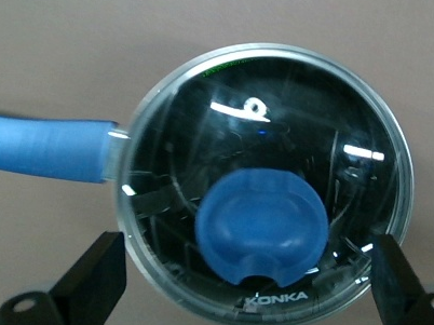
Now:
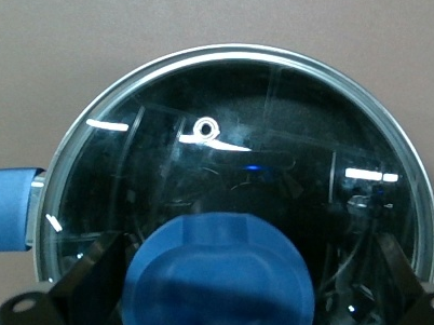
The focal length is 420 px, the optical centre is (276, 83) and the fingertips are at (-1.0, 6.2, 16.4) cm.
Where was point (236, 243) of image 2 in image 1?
[279, 191]
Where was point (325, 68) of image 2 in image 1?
[347, 69]
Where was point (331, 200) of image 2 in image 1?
[332, 168]
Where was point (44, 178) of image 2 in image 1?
[126, 131]
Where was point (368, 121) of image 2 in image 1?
[372, 112]
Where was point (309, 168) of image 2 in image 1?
[317, 143]
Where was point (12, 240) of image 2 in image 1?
[93, 174]
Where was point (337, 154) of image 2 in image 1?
[339, 133]
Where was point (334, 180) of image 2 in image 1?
[334, 154]
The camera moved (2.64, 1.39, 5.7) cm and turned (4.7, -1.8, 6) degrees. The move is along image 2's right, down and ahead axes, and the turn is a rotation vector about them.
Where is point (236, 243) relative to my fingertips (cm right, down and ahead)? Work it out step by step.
In image 1: (279, 191)
Lens distortion: small
Without the rotation = (279, 191) rotated by (-4.7, 1.8, -6) degrees = (306, 227)
Shift in x = 306 - 236 = 70 px
Pixels from centre = 306 - 276 = 30 px
Depth = (focal length · move right - pixels from centre · move ahead) / shift = (420 · 2.64 - 30 · 5.7) / 70 = (1108.8 - 171) / 70 = 937.8 / 70 = 13.4 cm
Right of the camera = (x - centre x) · depth / focal length = (236 - 276) · 13.4 / 420 = -1.3 cm
Down from the camera = (y - centre y) · depth / focal length = (243 - 83) · 13.4 / 420 = 5.1 cm
From the fingertips = (right, down, depth) - fingertips = (-1.3, 5.1, 13.4) - (-1.0, 6.2, 16.4) = (-0.3, -1.1, -3.0) cm
Is that point where the fingertips would close? maybe
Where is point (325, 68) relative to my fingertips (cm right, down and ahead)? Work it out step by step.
In image 1: (347, 69)
Lens distortion: small
Without the rotation = (347, 69) rotated by (-4.7, 1.8, -6) degrees = (361, 95)
Shift in x = 361 - 325 = 36 px
Pixels from centre = 361 - 276 = 85 px
Depth = (focal length · move right - pixels from centre · move ahead) / shift = (420 · 2.64 - 85 · 5.7) / 36 = (1108.8 - 484.5) / 36 = 624.3 / 36 = 17.3 cm
Right of the camera = (x - centre x) · depth / focal length = (325 - 276) · 17.3 / 420 = 2.0 cm
Down from the camera = (y - centre y) · depth / focal length = (68 - 83) · 17.3 / 420 = -0.6 cm
From the fingertips = (right, down, depth) - fingertips = (2.0, -0.6, 17.3) - (-1.0, 6.2, 16.4) = (3.0, -6.8, 0.9) cm
Is that point where the fingertips would close? no
